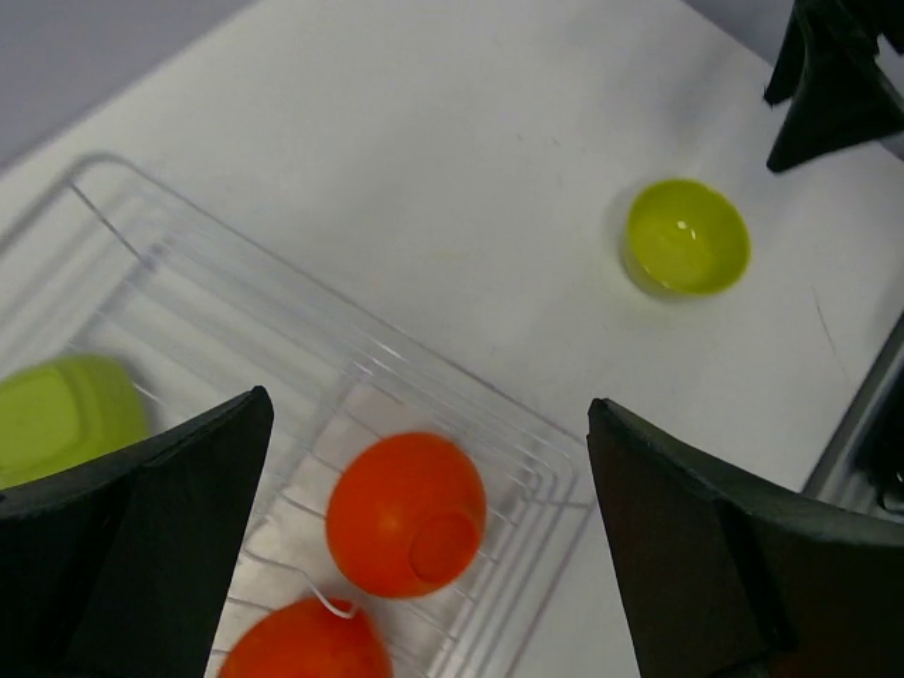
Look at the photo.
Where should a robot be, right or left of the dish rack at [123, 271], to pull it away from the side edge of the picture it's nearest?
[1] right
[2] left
[1] right
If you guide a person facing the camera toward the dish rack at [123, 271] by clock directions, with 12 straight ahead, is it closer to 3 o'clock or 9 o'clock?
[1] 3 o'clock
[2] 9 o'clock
[1] 3 o'clock
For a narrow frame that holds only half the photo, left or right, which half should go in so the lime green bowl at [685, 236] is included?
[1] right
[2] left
[1] right
